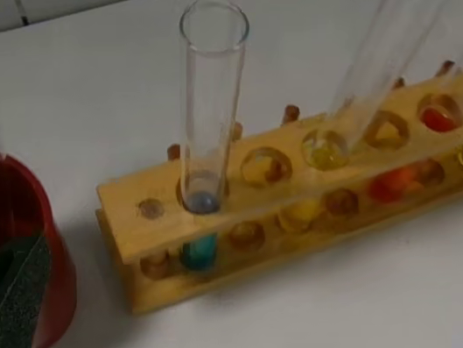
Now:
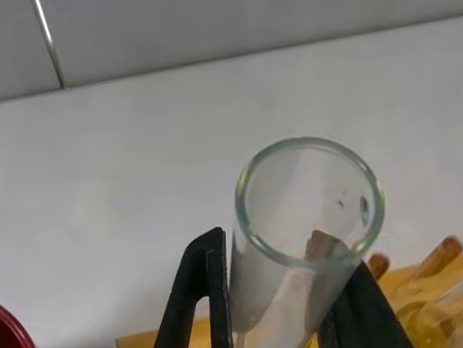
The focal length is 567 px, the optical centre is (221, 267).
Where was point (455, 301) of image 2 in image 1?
[347, 124]
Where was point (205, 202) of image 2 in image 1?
[157, 105]
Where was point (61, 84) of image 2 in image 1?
[25, 21]
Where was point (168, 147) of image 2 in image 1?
[122, 65]
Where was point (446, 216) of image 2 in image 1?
hidden
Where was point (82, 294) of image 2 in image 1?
[64, 183]
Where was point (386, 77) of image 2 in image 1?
out of view
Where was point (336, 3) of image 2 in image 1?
out of view
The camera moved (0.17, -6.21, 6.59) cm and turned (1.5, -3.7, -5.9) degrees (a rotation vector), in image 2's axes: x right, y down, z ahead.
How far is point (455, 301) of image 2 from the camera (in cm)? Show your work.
In image 1: (347, 124)
Lens distortion: small
With the camera's turn undone = (347, 124) rotated by (-1.5, 3.7, 5.9) degrees = (399, 153)
Disparity in y = 153 - 301 = -148 px
Pixels from centre = 153 - 267 = -114 px
Depth = (focal length * move down - pixels from centre * move ahead) / disparity = (567 * (-6.21) - (-114) * 6.59) / (-148) = (-3521.07 - (-751.26)) / (-148) = -2769.81 / (-148) = 18.7 cm
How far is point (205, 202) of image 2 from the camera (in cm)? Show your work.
In image 1: (157, 105)
Lens distortion: small
With the camera's turn undone = (157, 105) rotated by (-1.5, 3.7, 5.9) degrees = (210, 118)
Disparity in y = 118 - 202 = -84 px
Pixels from centre = 118 - 267 = -149 px
Depth = (focal length * move down - pixels from centre * move ahead) / disparity = (567 * (-6.21) - (-149) * 6.59) / (-84) = (-3521.07 - (-981.91)) / (-84) = -2539.16 / (-84) = 30.2 cm
